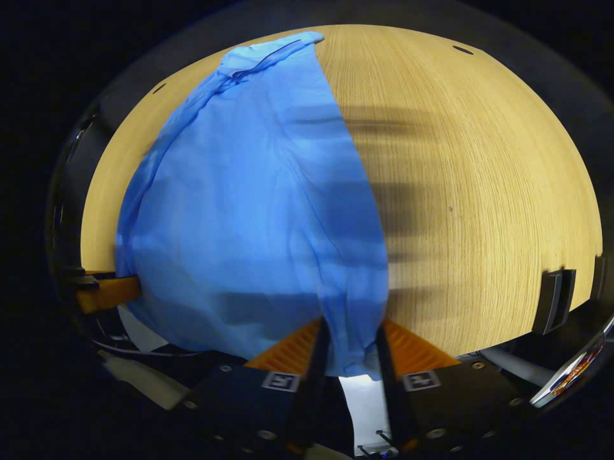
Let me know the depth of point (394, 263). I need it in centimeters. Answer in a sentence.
The distance between the lens and point (394, 263) is 14 cm.
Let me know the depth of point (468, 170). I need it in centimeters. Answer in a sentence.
The distance between the lens and point (468, 170) is 14 cm.
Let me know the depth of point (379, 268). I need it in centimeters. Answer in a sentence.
The distance between the lens and point (379, 268) is 13 cm.
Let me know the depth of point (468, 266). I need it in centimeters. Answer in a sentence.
The distance between the lens and point (468, 266) is 12 cm.
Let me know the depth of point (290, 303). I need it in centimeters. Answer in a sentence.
The distance between the lens and point (290, 303) is 15 cm.
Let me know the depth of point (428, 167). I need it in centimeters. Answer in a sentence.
The distance between the lens and point (428, 167) is 15 cm.
